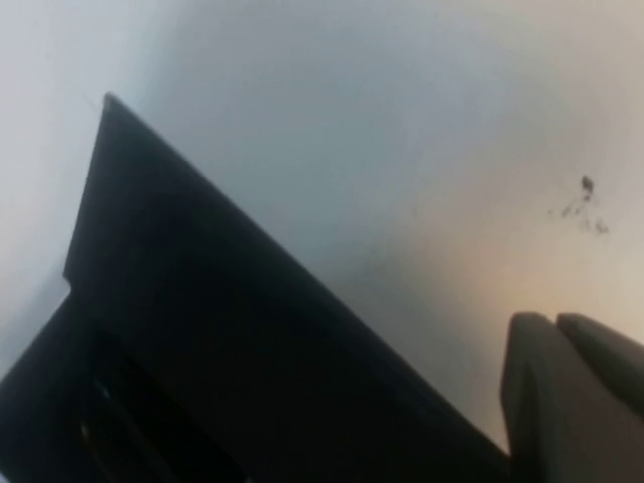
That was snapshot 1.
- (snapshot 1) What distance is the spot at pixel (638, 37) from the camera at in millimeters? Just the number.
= 169
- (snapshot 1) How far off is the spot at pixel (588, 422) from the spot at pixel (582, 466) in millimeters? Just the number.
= 11
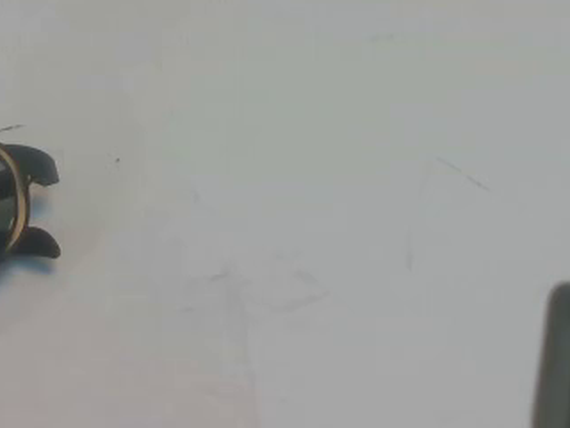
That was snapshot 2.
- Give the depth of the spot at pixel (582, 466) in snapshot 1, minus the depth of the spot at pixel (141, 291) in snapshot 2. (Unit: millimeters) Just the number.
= -258
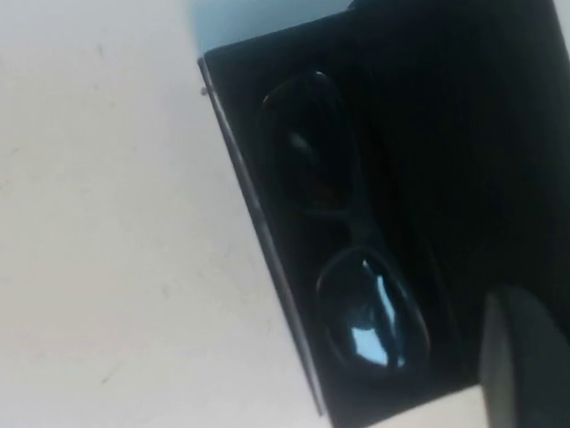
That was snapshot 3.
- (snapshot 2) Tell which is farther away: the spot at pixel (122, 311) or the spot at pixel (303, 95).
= spot at pixel (303, 95)
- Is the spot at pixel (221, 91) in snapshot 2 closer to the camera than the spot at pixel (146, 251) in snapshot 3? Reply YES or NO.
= NO
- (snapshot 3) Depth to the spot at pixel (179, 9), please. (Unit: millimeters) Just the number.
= 311
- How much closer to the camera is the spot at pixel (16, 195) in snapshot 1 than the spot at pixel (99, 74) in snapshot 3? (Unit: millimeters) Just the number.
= 67
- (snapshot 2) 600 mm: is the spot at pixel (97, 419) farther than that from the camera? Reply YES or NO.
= NO
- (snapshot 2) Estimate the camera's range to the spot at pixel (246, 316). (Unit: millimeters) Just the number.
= 317
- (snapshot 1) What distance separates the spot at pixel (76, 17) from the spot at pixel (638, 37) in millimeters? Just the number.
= 192
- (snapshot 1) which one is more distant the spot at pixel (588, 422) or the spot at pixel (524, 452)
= spot at pixel (524, 452)
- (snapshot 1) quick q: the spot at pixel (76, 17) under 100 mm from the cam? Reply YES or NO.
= NO
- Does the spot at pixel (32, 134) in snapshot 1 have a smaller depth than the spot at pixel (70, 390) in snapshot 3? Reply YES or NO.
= YES
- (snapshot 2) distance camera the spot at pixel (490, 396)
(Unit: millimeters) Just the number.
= 289
